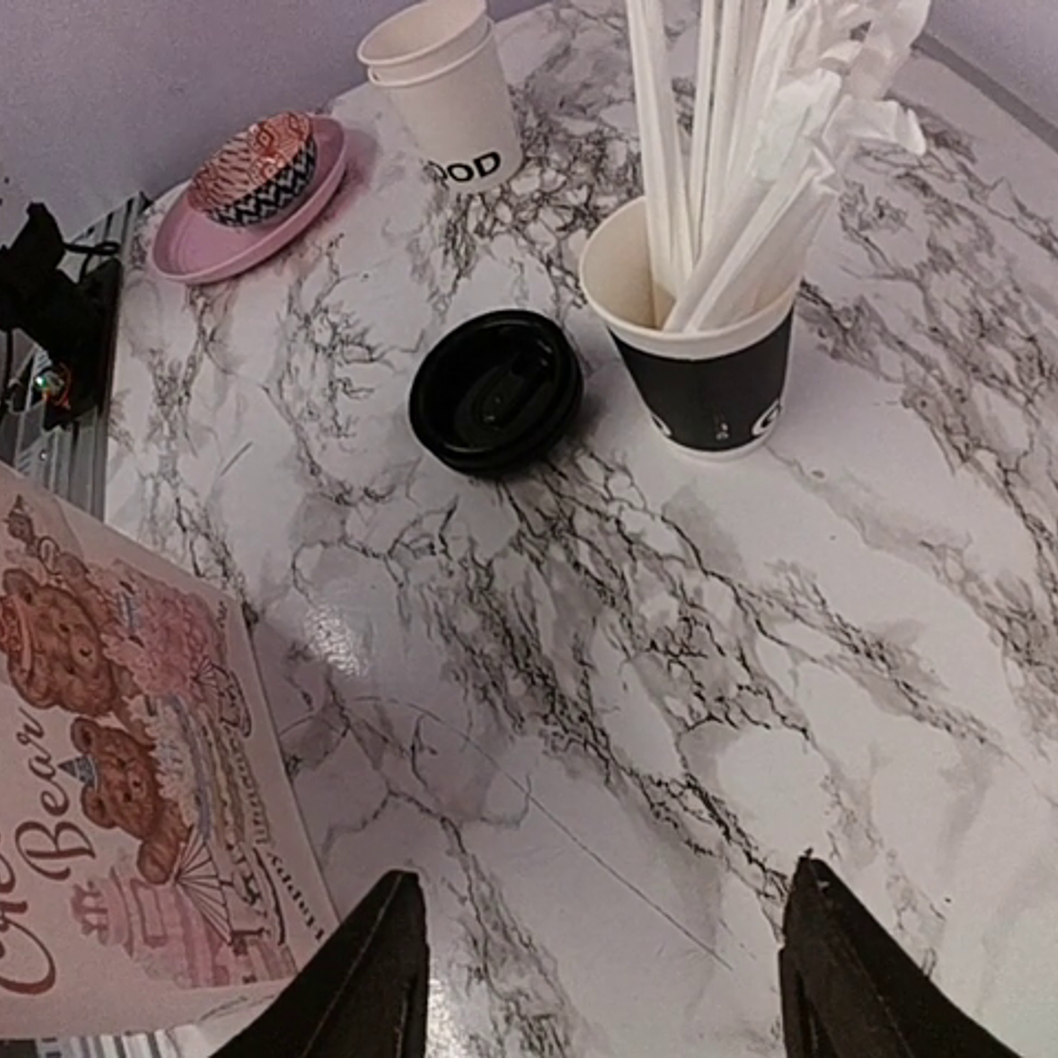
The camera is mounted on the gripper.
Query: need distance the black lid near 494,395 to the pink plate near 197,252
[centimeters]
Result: Close to 37.3 cm.
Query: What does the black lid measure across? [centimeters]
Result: It's about 8.9 cm across.
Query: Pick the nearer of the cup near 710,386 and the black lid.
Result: I'd say the cup.
